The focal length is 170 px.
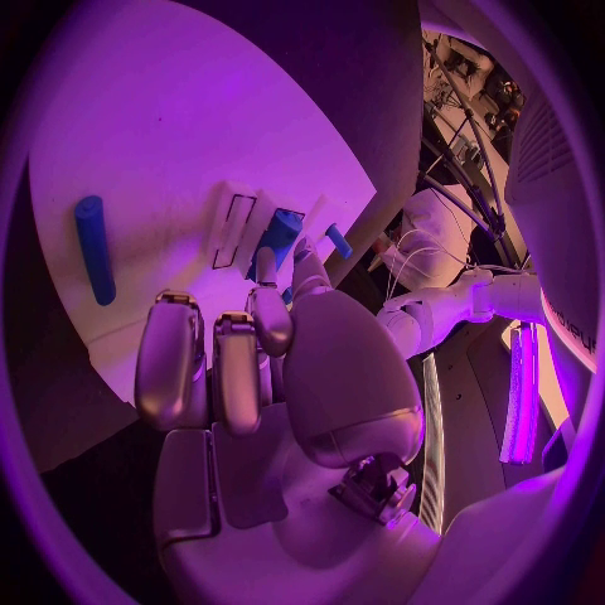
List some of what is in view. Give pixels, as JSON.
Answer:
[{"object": "board", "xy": [164, 126]}, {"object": "blue rod", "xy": [91, 247]}]

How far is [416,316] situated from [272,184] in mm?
362

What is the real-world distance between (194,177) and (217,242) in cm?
4.2

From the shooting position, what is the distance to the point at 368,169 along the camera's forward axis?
202 mm

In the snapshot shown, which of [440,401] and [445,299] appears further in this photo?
[440,401]

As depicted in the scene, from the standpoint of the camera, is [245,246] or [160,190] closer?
[160,190]

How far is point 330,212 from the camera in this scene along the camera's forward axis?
0.213 m

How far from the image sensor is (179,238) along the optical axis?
0.094 m

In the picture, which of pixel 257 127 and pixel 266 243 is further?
pixel 266 243

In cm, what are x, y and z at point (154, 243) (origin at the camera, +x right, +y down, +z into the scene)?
(-9.0, -2.9, 8.1)

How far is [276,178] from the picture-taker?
117mm

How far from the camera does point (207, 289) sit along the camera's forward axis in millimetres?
154

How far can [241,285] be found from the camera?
196mm

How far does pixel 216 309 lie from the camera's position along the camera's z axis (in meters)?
0.191

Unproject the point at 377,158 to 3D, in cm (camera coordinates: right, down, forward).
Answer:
(11.3, -16.4, 19.4)

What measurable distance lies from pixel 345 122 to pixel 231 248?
13.5cm

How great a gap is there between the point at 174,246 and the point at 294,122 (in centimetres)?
10.5

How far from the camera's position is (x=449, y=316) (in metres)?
0.304
